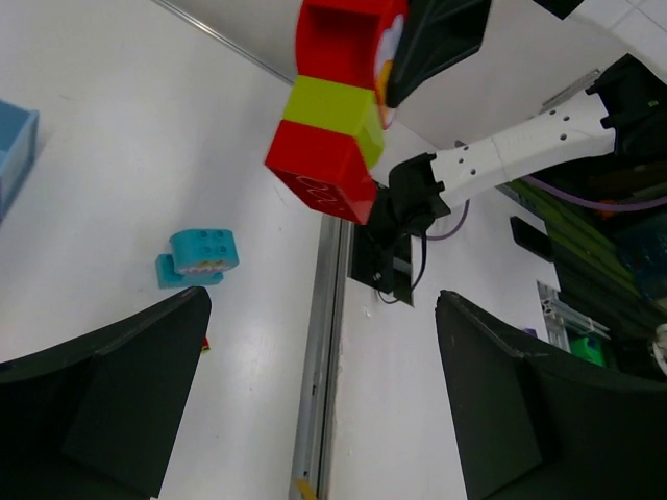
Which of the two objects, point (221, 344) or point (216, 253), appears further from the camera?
point (221, 344)

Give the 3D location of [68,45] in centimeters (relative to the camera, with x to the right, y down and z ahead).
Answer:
(-31.0, -24.4, 47.3)

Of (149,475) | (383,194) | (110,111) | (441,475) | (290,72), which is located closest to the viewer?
(149,475)

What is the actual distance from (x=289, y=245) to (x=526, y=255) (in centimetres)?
62.2

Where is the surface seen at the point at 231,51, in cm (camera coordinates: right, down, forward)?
(-15.9, -31.6, 63.5)

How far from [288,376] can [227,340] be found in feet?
0.27

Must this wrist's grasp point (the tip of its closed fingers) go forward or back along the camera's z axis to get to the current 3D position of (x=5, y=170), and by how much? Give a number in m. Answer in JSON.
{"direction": "forward", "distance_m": 0.166}

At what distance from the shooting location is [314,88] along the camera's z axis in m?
0.16

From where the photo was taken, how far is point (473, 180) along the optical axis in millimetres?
496

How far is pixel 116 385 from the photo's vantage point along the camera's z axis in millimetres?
87

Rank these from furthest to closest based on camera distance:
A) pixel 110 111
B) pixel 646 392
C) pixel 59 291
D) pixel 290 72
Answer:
pixel 290 72
pixel 110 111
pixel 59 291
pixel 646 392

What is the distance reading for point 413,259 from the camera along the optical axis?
0.67m

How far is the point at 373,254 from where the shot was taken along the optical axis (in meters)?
0.61

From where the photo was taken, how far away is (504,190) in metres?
0.99

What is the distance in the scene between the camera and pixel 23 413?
61mm

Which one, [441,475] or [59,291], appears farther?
[441,475]

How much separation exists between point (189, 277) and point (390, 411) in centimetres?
29.9

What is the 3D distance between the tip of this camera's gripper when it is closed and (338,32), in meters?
0.10

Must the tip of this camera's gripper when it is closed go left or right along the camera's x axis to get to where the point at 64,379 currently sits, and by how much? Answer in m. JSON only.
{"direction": "left", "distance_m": 0.041}

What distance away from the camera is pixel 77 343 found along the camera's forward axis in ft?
0.30

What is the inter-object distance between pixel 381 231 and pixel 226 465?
361 mm

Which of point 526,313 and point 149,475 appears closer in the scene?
point 149,475

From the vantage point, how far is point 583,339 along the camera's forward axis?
0.89 m

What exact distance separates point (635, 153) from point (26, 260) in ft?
2.01

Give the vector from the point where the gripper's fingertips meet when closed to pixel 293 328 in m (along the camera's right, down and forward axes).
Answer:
(-0.042, 0.073, 0.342)

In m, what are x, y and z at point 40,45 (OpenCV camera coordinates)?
(-0.329, -0.234, 0.454)

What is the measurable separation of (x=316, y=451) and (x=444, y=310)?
0.37 m
